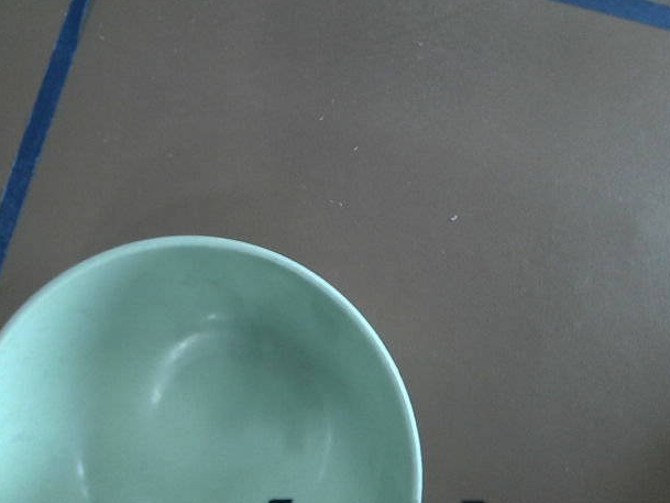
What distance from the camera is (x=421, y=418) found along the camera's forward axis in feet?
0.647

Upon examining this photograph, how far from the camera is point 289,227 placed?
0.673 feet

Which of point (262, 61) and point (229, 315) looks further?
point (262, 61)

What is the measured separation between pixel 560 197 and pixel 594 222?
17mm

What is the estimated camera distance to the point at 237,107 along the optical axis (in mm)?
210

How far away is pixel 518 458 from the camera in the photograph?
195 mm

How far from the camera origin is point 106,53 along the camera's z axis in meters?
0.214

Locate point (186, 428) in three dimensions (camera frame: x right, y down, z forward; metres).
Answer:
(-0.057, 0.068, 0.195)

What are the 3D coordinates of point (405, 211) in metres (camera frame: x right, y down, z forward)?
(0.028, -0.016, 0.204)

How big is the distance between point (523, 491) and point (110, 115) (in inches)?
8.77

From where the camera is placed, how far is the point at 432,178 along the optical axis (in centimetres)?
20.5

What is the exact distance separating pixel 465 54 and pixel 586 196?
7.5cm

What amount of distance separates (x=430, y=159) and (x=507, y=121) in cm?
3.5

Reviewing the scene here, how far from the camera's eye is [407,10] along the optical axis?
8.33 inches

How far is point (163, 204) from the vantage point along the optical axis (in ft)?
0.681

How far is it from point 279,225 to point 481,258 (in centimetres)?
8.1

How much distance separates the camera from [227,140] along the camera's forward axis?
0.209m

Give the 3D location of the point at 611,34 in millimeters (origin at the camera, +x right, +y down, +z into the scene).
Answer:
(113, -89, 208)

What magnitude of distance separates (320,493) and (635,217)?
0.163m
